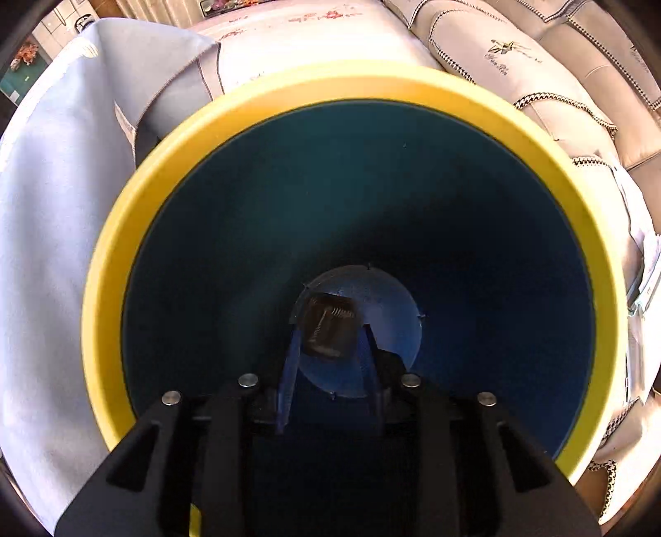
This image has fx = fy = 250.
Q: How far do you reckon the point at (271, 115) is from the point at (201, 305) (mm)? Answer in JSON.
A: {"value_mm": 100}
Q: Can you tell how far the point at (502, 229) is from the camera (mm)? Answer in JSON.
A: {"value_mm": 114}
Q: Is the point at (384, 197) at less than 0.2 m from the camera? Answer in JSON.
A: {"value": true}
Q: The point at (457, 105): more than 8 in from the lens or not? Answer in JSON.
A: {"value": false}
